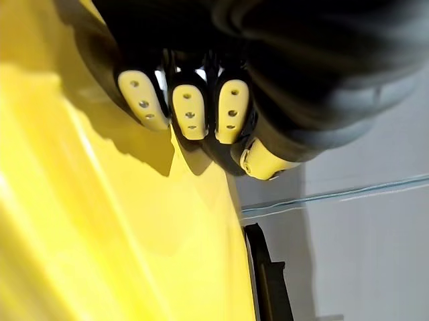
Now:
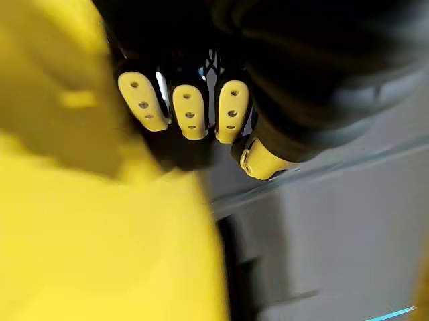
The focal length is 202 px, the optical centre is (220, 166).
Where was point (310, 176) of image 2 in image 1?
[335, 195]
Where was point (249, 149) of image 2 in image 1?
on the gripper
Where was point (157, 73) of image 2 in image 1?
moved
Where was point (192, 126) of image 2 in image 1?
on the gripper
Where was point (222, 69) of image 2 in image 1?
on the gripper
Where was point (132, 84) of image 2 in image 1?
on the gripper
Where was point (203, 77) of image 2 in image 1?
on the gripper
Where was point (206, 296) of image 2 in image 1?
[241, 277]
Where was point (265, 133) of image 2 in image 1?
on the gripper
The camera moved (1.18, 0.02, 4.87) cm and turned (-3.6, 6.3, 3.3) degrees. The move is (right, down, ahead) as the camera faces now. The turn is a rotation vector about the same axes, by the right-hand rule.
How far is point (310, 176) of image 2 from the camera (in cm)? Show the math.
Match in image 1: (335, 195)
Lens distortion: small
With the camera's turn undone = (335, 195) rotated by (3.6, -6.3, -3.3) degrees = (308, 175)
Shift in x = 308 − 310 = -2 px, too small to triangulate
Depth ≈ 85.3 cm
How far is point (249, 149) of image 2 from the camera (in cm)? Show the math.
Match in image 1: it moves with the camera, so can't triangulate
Depth ≈ 12.1 cm
